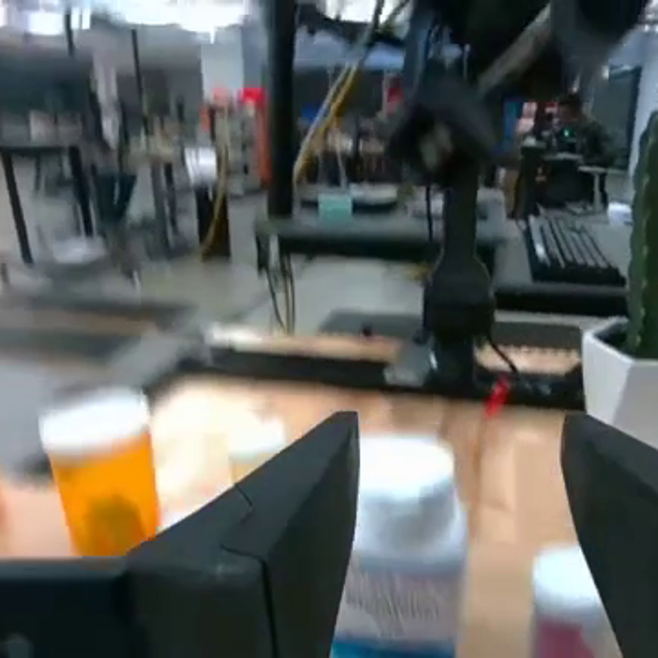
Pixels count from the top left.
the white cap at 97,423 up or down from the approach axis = down
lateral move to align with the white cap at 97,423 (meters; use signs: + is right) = -0.148
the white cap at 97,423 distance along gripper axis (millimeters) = 134
